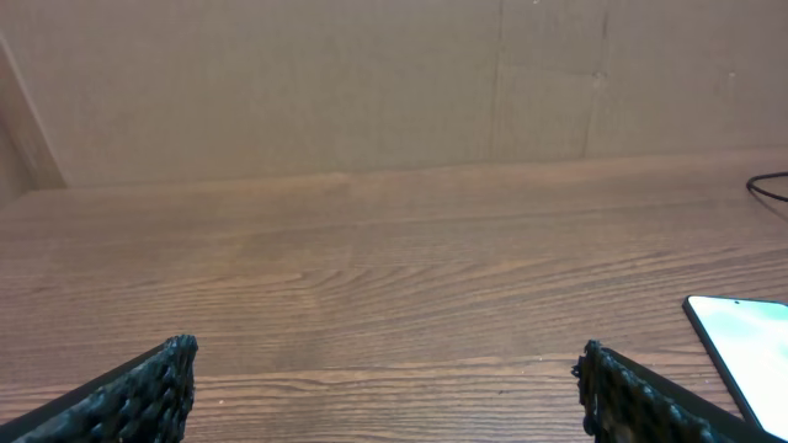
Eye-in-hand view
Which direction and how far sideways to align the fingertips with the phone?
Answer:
right by 10.4 in
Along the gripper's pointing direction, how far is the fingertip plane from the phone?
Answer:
approximately 6.5 in
